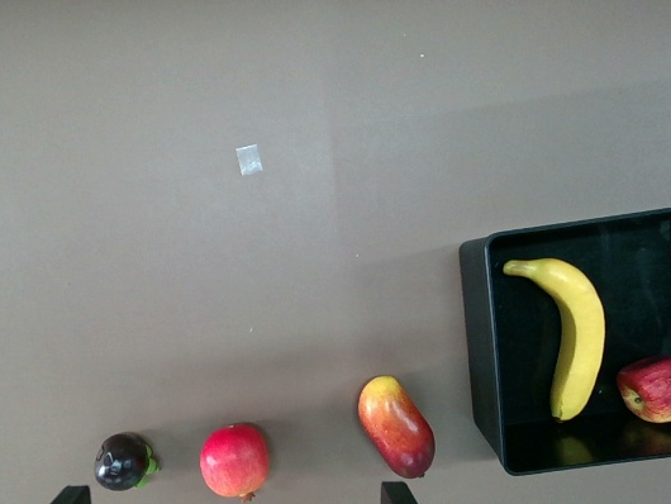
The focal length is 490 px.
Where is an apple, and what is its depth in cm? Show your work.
Location: (648, 386)
Opposite edges: (643, 360), (643, 419)
Size in the image = 419 - 360 = 59 px
Actual size ≈ 6.4 cm
Depth = focal length * actual size / size in the image = 490 * 6.4 / 59 = 53.2 cm
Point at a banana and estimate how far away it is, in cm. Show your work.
Location: (576, 328)
Opposite edges: (542, 259), (589, 396)
Size in the image = sqrt((589 - 542)^2 + (396 - 259)^2) = 145 px
Actual size ≈ 16.1 cm
Depth = focal length * actual size / size in the image = 490 * 16.1 / 145 = 54.4 cm
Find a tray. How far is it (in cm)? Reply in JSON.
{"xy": [476, 342], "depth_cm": 52.5}
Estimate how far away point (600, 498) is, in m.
0.588
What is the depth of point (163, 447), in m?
0.594
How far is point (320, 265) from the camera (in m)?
0.557
